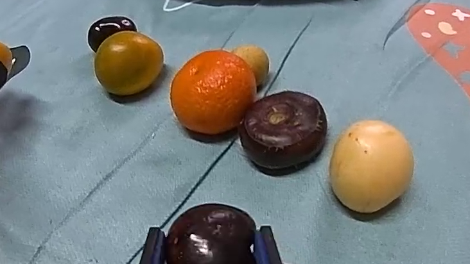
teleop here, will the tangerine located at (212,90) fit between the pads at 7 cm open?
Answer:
yes
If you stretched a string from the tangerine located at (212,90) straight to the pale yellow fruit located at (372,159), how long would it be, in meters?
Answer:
about 0.082 m
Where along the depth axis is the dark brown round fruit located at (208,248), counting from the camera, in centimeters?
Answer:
about 10.9 cm
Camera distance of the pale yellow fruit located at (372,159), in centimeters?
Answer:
about 14.4 cm
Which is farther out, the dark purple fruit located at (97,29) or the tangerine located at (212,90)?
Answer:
the dark purple fruit
